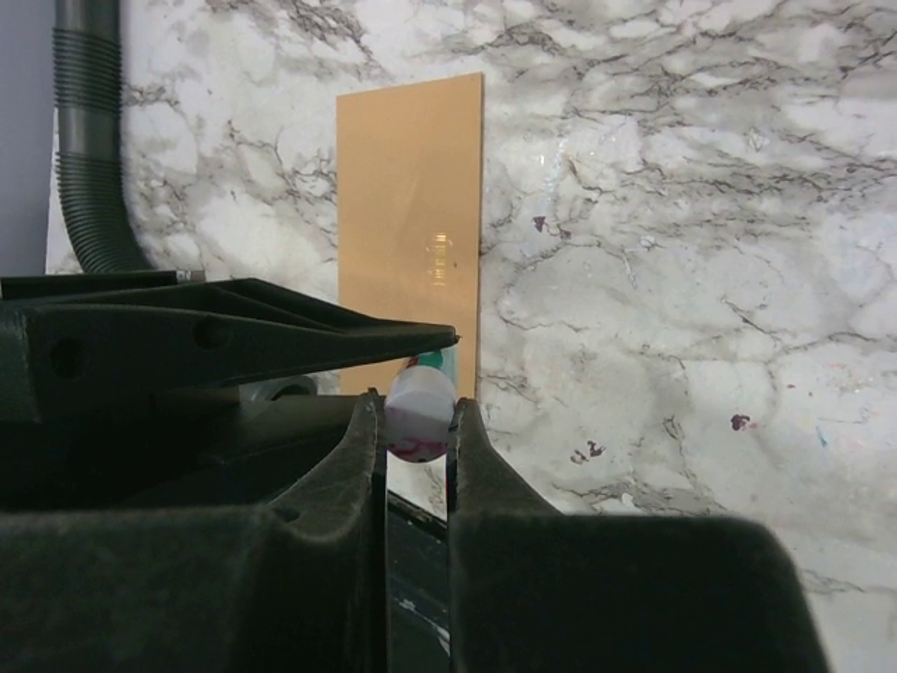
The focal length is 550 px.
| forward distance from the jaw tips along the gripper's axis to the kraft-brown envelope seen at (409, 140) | 24.4 cm. |
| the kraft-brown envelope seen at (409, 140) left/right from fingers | Left 2.0 cm. |
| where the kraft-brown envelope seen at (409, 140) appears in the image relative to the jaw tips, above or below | Above. |
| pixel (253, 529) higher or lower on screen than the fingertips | Lower. |
